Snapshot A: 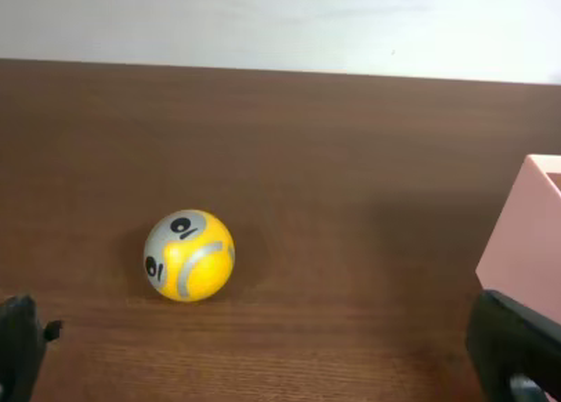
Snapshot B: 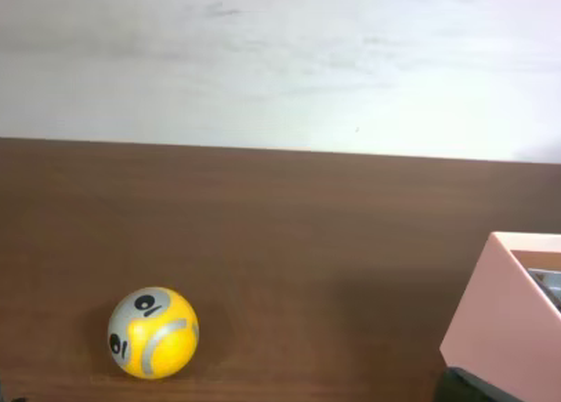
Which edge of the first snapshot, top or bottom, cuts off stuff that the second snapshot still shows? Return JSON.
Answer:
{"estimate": "top"}
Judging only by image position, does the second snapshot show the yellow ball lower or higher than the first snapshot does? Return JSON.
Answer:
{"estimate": "lower"}
